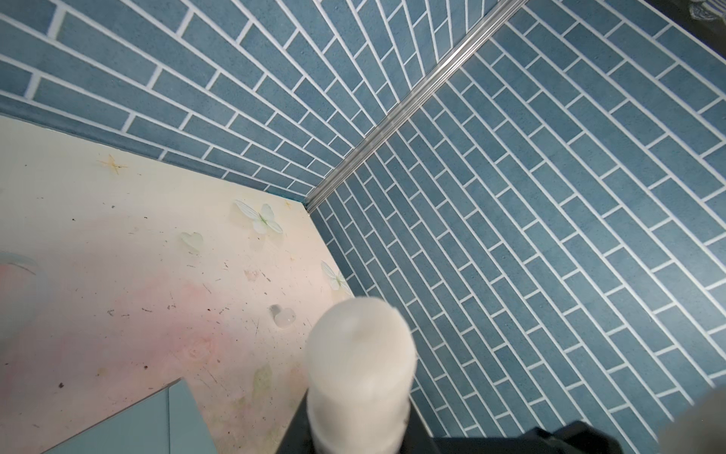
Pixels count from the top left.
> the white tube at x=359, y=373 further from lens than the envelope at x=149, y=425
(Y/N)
N
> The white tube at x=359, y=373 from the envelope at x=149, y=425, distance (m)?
Approximately 0.293 m
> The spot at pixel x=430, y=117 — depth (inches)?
Approximately 26.8 in
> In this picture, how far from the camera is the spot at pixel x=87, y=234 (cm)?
Approximately 28.5 cm
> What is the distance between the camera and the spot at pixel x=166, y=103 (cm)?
Approximately 38.8 cm
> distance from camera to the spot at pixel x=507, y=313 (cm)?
Approximately 59.7 cm
